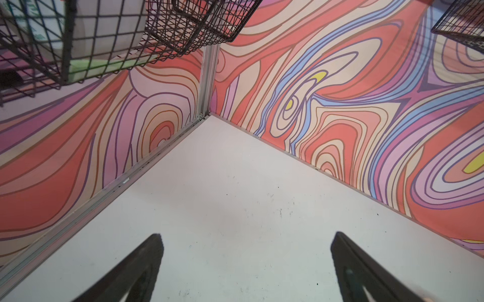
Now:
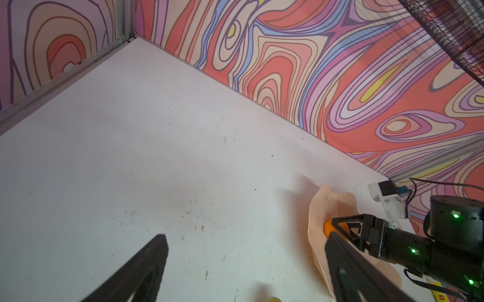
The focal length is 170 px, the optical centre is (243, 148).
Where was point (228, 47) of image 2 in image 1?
[286, 117]
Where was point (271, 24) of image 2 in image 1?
[330, 96]
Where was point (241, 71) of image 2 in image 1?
[298, 138]
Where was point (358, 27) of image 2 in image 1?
[444, 91]
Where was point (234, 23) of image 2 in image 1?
[292, 98]
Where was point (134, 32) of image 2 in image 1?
[209, 111]
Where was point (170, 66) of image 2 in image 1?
[233, 137]
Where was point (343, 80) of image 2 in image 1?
[431, 146]
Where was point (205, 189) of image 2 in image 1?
[257, 275]
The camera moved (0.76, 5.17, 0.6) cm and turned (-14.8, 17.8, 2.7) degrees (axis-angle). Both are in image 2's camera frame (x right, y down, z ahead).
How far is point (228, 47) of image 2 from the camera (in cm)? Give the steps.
In image 1: (286, 117)
Lens distortion: small, but non-square pixels can throw off triangulation
Depth by eye ≈ 50.9 cm
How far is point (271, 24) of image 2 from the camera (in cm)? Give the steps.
In image 1: (330, 96)
Lens distortion: small, but non-square pixels can throw off triangulation
Depth by eye ≈ 46.4 cm
